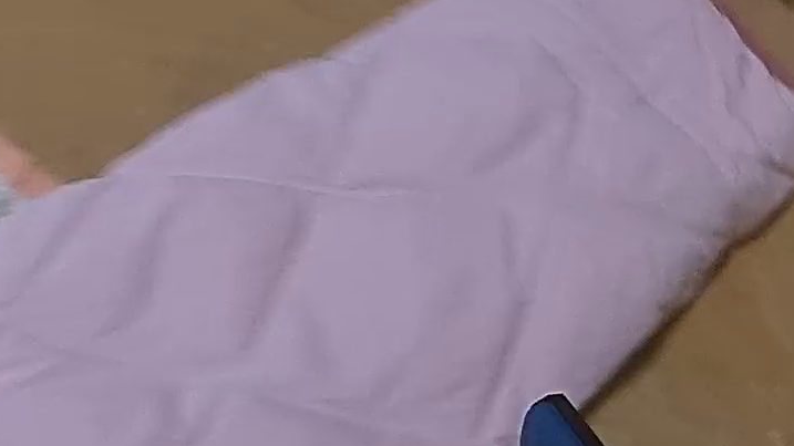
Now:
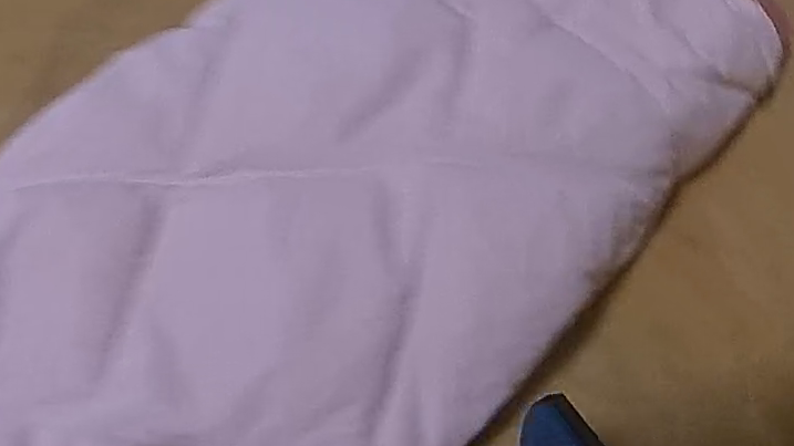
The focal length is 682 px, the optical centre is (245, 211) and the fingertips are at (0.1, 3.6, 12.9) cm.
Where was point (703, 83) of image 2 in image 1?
[761, 167]
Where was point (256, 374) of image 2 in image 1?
[394, 355]
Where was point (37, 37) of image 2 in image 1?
[179, 45]
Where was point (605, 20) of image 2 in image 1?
[689, 105]
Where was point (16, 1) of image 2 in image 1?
[155, 9]
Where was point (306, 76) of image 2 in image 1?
[445, 118]
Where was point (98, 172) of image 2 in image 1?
[252, 172]
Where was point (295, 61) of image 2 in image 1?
[435, 104]
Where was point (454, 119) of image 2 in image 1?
[568, 170]
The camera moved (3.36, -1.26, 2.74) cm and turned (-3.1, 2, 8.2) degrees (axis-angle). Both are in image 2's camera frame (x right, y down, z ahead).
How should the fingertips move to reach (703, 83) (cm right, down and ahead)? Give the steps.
In image 1: (761, 167)
Lens distortion: too large to triangulate
Depth by eye: about 15.3 cm
Right of the camera: about 12.5 cm
Down from the camera: about -3.5 cm
Offset = (right, down, depth) - fingertips = (12.5, -3.5, 15.3) - (0.1, 3.6, 12.9) = (12.4, -7.1, 2.4) cm
Between the fingers? no
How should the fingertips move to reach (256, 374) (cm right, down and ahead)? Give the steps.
In image 1: (394, 355)
Lens distortion: small
Corrected for the turn = (394, 355) rotated by (3.1, -2, -8.2) degrees = (384, 295)
Disparity in x = 384 - 256 = 128 px
Pixels from centre = 384 - 245 = 139 px
Depth = (focal length * move right - pixels from centre * move ahead) / disparity = (682 * 3.36 - 139 * 2.74) / 128 = (2291.52 - 380.86) / 128 = 1910.66 / 128 = 14.9 cm
Right of the camera = (x - centre x) * depth / focal length = (256 - 245) * 14.9 / 682 = 0.2 cm
Down from the camera = (y - centre y) * depth / focal length = (374 - 211) * 14.9 / 682 = 3.6 cm
Offset = (right, down, depth) - fingertips = (0.2, 3.6, 14.9) - (0.1, 3.6, 12.9) = (0.1, 0.0, 2.0) cm
Between the fingers? no
